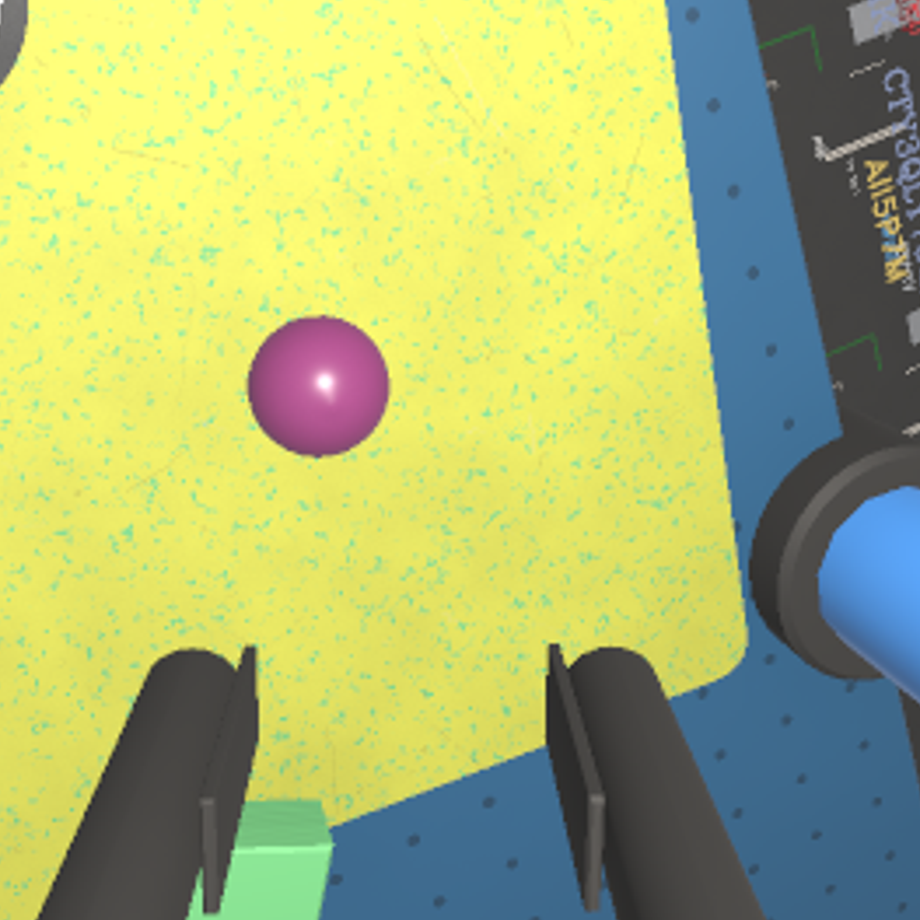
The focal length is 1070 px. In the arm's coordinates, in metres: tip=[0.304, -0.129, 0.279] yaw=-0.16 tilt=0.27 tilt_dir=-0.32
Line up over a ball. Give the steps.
Ball: pixel (320, 386)
Spot straight below the gripper: (238, 343)
Offset right in the picture ≈ 0.017 m
Offset up in the picture ≈ -0.002 m
Picture right, in the arm's axes = (cos(yaw), sin(yaw)) = (cos(-0.16), sin(-0.16)) = (0.987, -0.159)
Picture up, in the arm's axes = (-sin(yaw), cos(yaw)) = (0.159, 0.987)
Move = offset right · picture right + offset up · picture up = 0.017 · (0.987, -0.159) + (-0.002) · (0.159, 0.987) = (0.016, -0.005) m
Goal = tip + move = (0.304, -0.129) + (0.016, -0.005) = (0.320, -0.134) m
Distance to move = √(0.016² + (-0.005)²) = 0.017 m
Already lined up (within 0.02 m)? 0.017 < 0.02, so yes
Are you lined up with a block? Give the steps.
Block: pixel (267, 886)
Spot straight below the gripper: (238, 343)
Offset right in the picture ≈ 0.000 m
Offset up in the picture ≈ -0.166 m
Picture right, in the arm's axes = (cos(yaw), sin(yaw)) = (cos(-0.16), sin(-0.16)) = (0.987, -0.159)
Picture up, in the arm's axes = (-sin(yaw), cos(yaw)) = (0.159, 0.987)
Move = offset right · picture right + offset up · picture up = 0.000 · (0.987, -0.159) + (-0.166) · (0.159, 0.987) = (-0.026, -0.164) m
Goal = tip + move = (0.304, -0.129) + (-0.026, -0.164) = (0.278, -0.293) m
Distance to move = √((-0.026)² + (-0.164)²) = 0.166 m
Lined up (within 0.02 m)? 0.166 ≥ 0.02, so no
